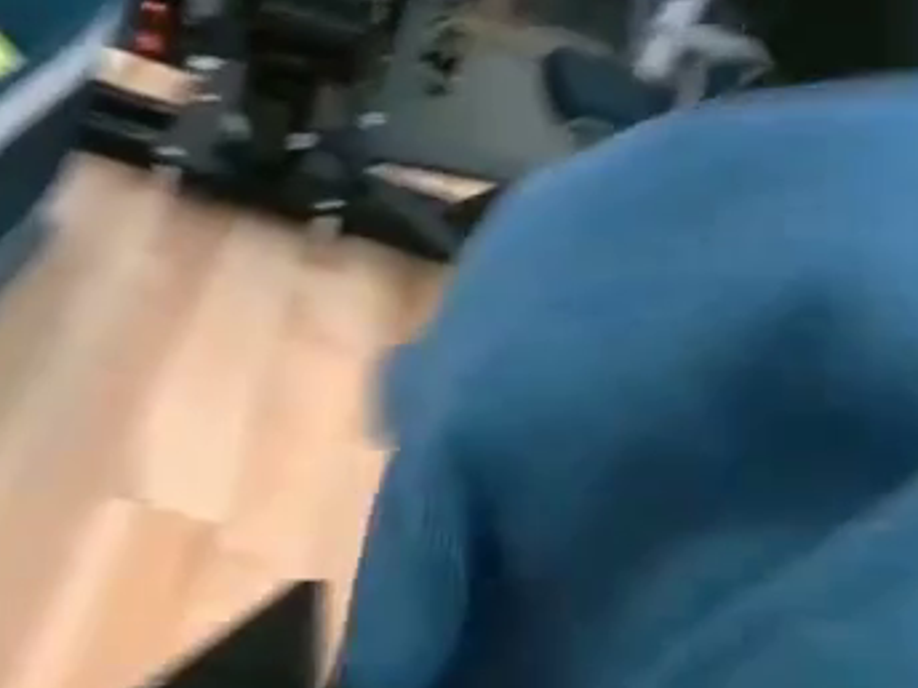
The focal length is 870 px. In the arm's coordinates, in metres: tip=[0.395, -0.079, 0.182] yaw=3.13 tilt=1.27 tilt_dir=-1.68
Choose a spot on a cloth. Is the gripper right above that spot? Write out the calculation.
Cloth: pixel (775, 516)
Spot straight below the gripper: (486, 622)
Gap right in the picture ~ 0.012 m
Gap up in the picture ~ -0.016 m (measured in the arm's xy plane; from this camera angle, the point appears above the landing spot)
Picture right, in the arm's axes = (cos(yaw), sin(yaw)) = (cos(3.13), sin(3.13)) = (-1.000, 0.012)
Picture up, in the arm's axes = (-sin(yaw), cos(yaw)) = (-0.012, -1.000)
Move = gap right * picture right + gap up * picture up = 0.012 * (-1.000, 0.012) + (-0.016) * (-0.012, -1.000) = (-0.012, 0.016) m
Target = tip + move = (0.395, -0.079) + (-0.012, 0.016) = (0.383, -0.063) m
Distance to move = sqrt((-0.012)**2 + 0.016**2) = 0.02000 m
Lined up (within 0.02 m)? 0.02000 >= 0.02, so no
